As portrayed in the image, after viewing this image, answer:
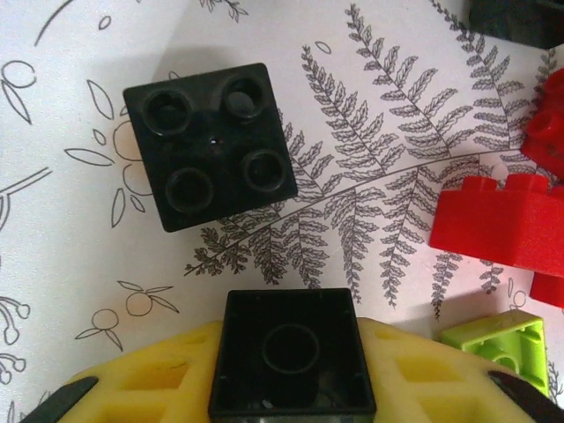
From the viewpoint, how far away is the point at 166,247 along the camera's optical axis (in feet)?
0.301

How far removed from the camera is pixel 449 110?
0.112 metres

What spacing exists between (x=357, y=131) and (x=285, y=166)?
3.8 cm

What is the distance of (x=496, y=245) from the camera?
0.288ft

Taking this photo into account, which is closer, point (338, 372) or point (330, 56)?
point (338, 372)

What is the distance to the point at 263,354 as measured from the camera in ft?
0.247

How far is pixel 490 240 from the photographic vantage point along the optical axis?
90mm

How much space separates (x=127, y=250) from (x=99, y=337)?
0.024 m

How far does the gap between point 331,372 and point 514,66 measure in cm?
11.7

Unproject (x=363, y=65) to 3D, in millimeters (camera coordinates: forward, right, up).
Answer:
(103, 24, 44)

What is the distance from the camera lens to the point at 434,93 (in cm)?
11.0

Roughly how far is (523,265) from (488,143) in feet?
0.165

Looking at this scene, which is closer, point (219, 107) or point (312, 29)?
point (219, 107)

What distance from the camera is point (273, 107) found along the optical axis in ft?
0.255

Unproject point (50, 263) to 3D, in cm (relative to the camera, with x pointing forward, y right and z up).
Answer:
(8.5, -5.9, -1.3)

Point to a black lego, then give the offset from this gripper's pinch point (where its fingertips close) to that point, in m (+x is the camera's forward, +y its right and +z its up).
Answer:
(291,352), offset (-0.014, 0.000, 0.002)

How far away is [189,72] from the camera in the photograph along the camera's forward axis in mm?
91
